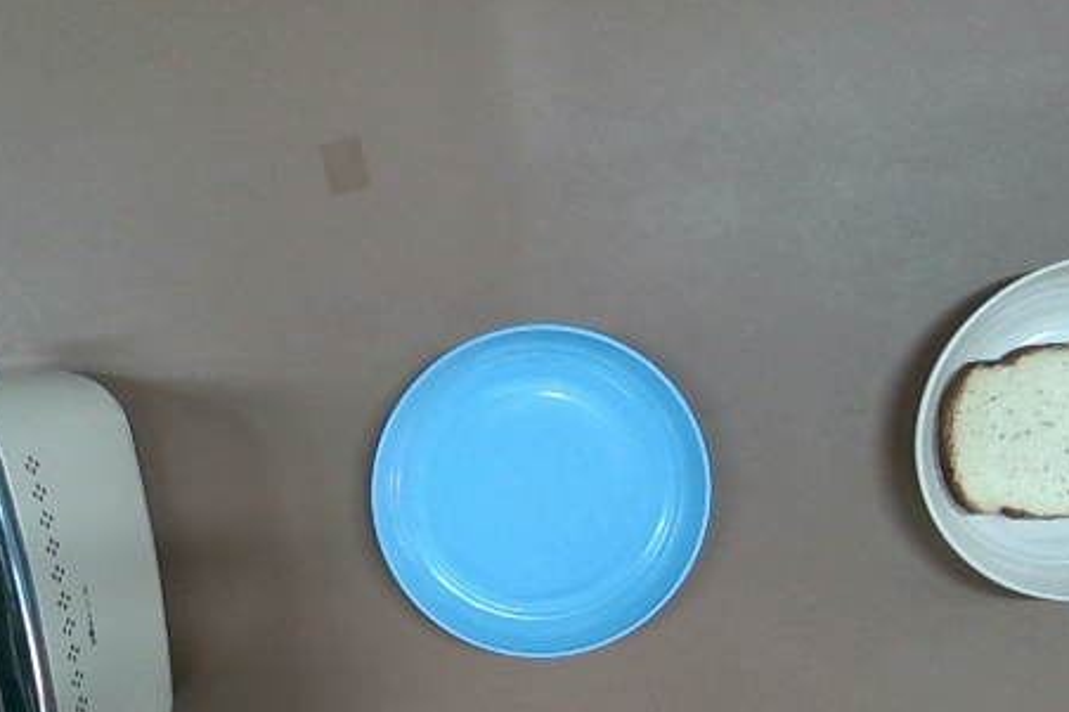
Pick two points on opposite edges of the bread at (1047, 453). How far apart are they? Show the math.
Real span ≈ 10.0 cm
Edge pixels: (1047, 344), (1047, 516)
Apparent span = 516 - 344 = 172 px
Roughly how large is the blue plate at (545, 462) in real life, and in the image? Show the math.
Real span ≈ 20.0 cm
Edge pixels: (372, 490), (710, 490)
Apparent span = 710 - 372 = 338 px
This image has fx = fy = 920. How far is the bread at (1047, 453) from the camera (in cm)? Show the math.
Distance from the camera = focal length · real span / apparent span = 920 · 10.0 / 172 = 53.5 cm
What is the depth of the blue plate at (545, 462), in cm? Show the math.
Distance from the camera = focal length · real span / apparent span = 920 · 20.0 / 338 = 54.4 cm
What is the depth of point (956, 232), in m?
0.527
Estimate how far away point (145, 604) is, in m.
0.539
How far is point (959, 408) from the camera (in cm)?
52.6
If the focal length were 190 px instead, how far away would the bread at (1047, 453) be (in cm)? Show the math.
Distance from the camera = focal length · real span / apparent span = 190 · 10.0 / 172 = 11.0 cm
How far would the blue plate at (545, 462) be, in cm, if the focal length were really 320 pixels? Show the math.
Distance from the camera = focal length · real span / apparent span = 320 · 20.0 / 338 = 18.9 cm
